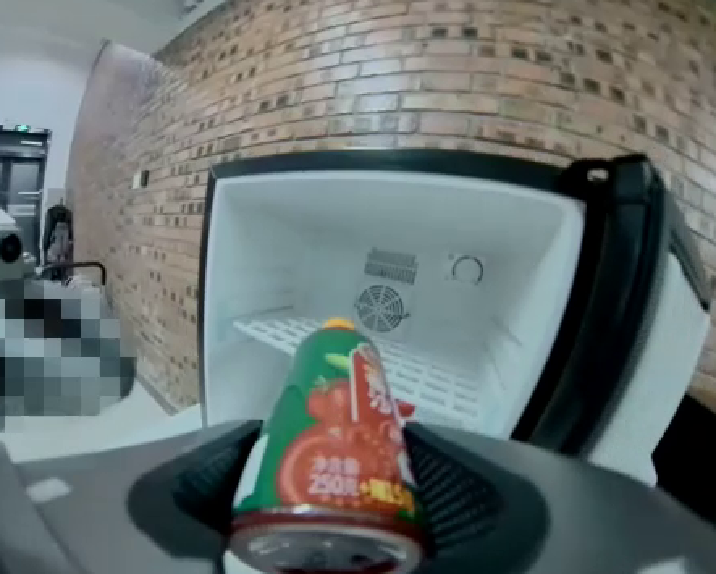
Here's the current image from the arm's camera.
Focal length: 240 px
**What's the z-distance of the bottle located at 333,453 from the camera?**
approx. 66 mm

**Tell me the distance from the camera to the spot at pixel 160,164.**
approx. 995 mm

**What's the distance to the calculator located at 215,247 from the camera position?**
not in view

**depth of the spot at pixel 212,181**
approx. 280 mm

